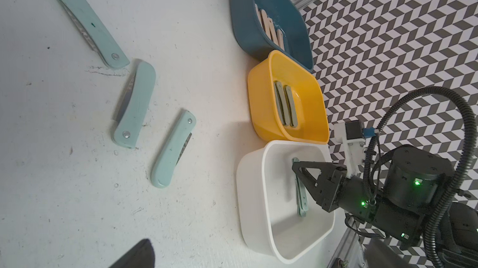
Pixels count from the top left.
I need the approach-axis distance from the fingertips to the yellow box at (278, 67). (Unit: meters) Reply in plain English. Along where the gripper points, the separation between its tips and the yellow box at (278, 67) is 0.415 m.
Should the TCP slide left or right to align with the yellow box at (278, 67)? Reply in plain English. Relative to my fingers, the yellow box at (278, 67) is on my right.
